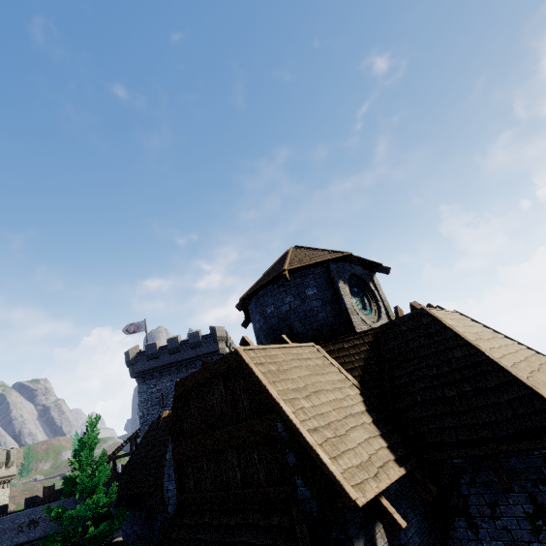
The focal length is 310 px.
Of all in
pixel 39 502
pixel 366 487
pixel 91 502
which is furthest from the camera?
pixel 39 502

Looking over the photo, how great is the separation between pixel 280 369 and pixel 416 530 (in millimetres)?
4088

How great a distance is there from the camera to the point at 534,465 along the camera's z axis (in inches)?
229

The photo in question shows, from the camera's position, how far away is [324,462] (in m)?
5.35

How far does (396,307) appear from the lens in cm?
985

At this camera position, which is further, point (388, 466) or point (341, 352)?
point (341, 352)

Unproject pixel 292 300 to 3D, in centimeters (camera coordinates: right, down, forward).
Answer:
(68, 104, 1090)

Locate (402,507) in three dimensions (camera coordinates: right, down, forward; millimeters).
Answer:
(2602, 4787, 6378)

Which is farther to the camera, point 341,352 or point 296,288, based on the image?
point 296,288

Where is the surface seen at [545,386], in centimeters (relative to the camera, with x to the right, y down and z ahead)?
(544, 231, 641)

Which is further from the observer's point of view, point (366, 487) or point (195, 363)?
point (195, 363)

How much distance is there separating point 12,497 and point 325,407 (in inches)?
4339

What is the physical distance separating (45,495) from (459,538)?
41.9 metres

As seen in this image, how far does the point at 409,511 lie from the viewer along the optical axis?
255 inches

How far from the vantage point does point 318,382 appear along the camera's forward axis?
302 inches

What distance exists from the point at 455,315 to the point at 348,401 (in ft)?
16.9

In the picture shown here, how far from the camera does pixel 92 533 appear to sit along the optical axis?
13.0 m

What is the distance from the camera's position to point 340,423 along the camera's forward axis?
259 inches

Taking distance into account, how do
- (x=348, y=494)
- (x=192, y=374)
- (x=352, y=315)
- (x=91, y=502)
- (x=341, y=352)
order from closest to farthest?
(x=348, y=494)
(x=192, y=374)
(x=341, y=352)
(x=352, y=315)
(x=91, y=502)

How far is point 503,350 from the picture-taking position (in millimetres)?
8049

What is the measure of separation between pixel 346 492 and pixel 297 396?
204cm

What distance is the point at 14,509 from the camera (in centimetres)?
3445

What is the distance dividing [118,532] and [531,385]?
126 feet
